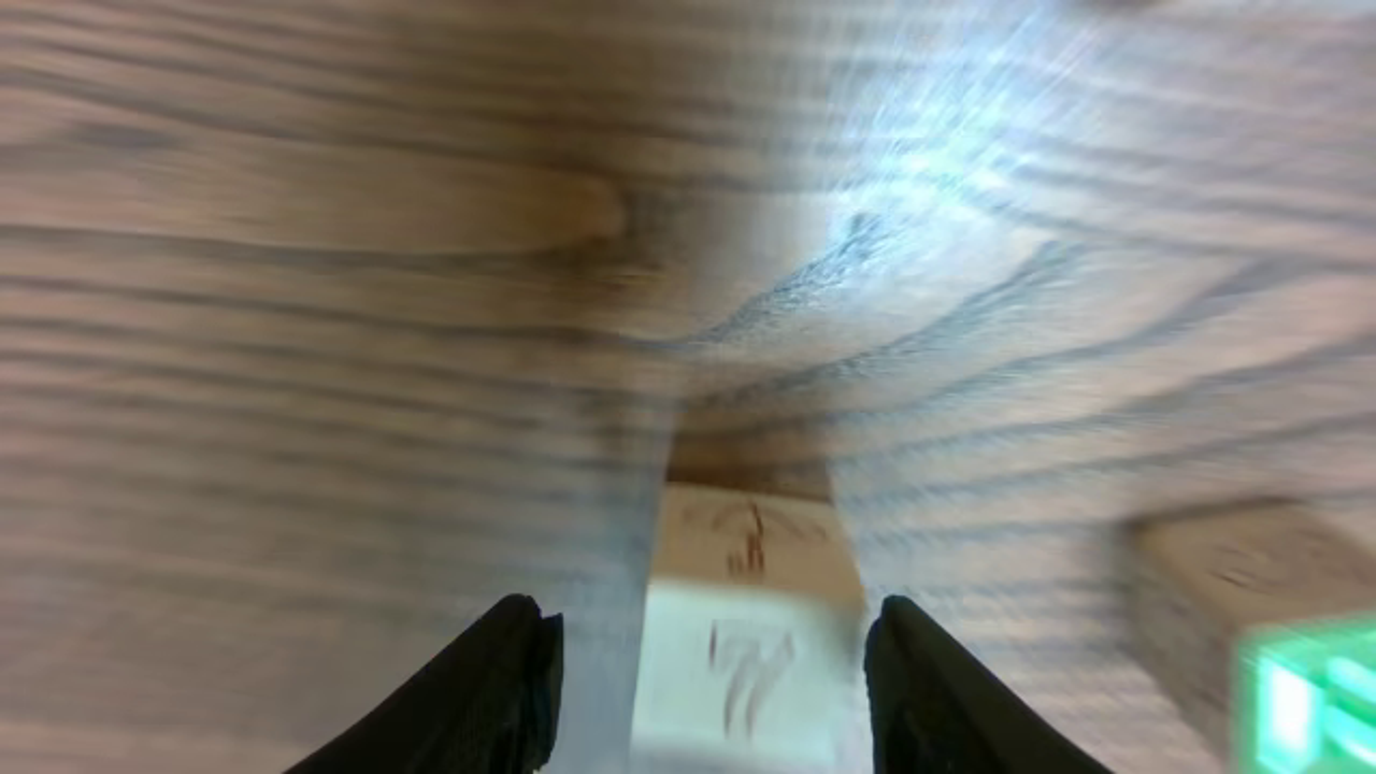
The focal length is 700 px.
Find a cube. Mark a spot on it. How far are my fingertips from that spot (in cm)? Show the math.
Where the fingertips would meet: at (682, 636), depth ≈ 9.5 cm
Cube: at (757, 592), depth ≈ 9.5 cm
Ahead = object depth - fingertip depth = 9.5 - 9.5 = 0.0 cm
Right of the fingertips ≈ 1.0 cm
Down from the fingertips ≈ -0.6 cm
Total distance = √(ahead² + right² + down²) = √(0.0² + 1.0² + (-0.6)²) = 1.2 cm
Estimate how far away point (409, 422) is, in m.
0.12
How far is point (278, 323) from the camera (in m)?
0.12
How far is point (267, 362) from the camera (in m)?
0.12
